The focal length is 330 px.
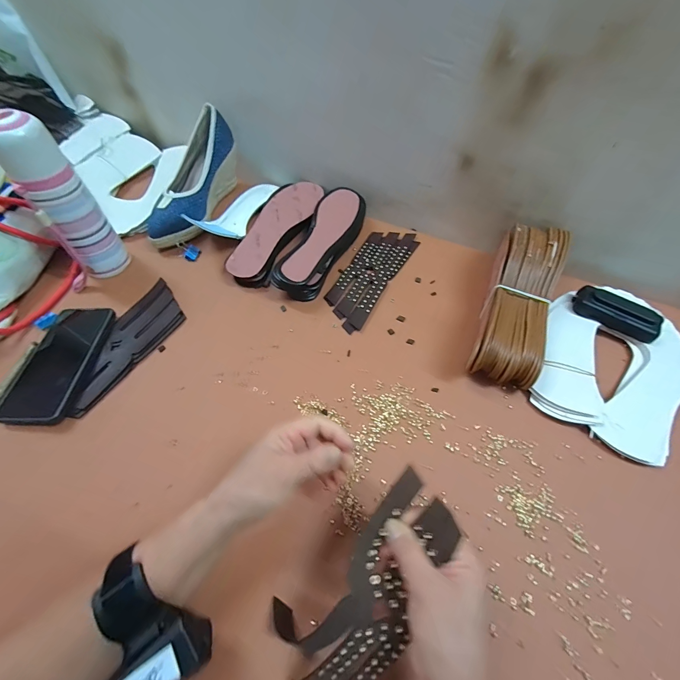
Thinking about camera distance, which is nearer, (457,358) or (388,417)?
(388,417)

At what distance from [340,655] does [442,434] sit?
0.226 m

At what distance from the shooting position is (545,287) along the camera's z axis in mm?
432

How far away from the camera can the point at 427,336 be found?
46.5 centimetres

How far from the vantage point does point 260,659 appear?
0.276 metres

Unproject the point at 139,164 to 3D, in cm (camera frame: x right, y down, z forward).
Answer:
(-37.6, -32.9, 61.2)

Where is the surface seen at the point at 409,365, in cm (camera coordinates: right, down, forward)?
(9.4, 3.4, 43.8)

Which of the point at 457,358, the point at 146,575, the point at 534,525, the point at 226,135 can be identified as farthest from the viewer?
the point at 226,135

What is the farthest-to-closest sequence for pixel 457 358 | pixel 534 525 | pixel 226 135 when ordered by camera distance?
pixel 226 135, pixel 457 358, pixel 534 525

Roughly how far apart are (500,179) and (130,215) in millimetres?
609

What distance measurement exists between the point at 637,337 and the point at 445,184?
0.347 m

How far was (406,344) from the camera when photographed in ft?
1.494

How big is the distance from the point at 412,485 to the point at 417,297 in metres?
0.305

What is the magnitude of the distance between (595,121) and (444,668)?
1.880 feet

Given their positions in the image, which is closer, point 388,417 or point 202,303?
point 388,417

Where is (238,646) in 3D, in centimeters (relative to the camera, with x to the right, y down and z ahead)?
(-8.7, 26.2, 28.0)

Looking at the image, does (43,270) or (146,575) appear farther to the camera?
(43,270)

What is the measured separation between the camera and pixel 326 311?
0.480 meters

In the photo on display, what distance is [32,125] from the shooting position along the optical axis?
0.350 metres

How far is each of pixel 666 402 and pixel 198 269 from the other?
26.01 inches

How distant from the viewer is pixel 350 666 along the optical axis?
9.71 inches

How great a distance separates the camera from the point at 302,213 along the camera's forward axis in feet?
1.818

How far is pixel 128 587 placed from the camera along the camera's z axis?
0.241 m
